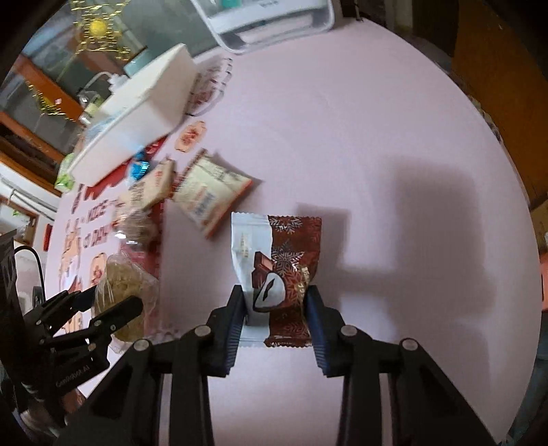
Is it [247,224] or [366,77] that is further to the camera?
[366,77]

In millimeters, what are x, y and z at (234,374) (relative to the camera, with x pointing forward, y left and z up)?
(146, 34, -116)

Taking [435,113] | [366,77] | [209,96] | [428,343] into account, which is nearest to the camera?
[428,343]

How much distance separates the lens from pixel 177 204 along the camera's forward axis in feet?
0.71

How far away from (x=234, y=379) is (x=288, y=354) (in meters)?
0.05

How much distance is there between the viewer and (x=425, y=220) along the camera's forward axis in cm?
13.7

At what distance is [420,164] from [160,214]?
282 millimetres

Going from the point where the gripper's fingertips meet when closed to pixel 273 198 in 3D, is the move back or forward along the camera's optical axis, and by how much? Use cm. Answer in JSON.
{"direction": "forward", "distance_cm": 5.3}

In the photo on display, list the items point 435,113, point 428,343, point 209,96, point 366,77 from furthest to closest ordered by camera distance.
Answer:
point 209,96 > point 366,77 > point 435,113 > point 428,343

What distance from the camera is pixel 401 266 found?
135 millimetres

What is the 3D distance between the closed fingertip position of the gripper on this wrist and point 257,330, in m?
0.03

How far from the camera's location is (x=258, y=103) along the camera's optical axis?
9.13 inches

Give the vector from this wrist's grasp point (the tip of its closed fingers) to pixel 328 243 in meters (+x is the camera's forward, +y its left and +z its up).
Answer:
(0.027, -0.040, 0.031)

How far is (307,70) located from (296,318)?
313 millimetres

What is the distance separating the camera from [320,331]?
0.08 metres

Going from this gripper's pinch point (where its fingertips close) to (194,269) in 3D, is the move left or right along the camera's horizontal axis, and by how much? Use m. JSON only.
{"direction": "left", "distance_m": 0.077}

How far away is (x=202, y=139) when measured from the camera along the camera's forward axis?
240 mm

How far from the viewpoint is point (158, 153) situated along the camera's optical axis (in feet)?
0.88

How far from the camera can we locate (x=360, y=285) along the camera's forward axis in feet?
0.46

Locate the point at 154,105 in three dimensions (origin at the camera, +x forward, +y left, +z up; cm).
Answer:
(21.0, 16.5, 17.8)

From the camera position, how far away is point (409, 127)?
0.16 metres

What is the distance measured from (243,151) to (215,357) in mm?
199

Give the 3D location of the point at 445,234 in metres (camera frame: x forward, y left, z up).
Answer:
(0.128, -0.138, 0.001)

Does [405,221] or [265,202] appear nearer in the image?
[405,221]

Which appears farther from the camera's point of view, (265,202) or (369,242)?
(265,202)

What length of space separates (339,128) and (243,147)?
0.10m

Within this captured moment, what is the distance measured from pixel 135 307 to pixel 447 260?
0.25 meters
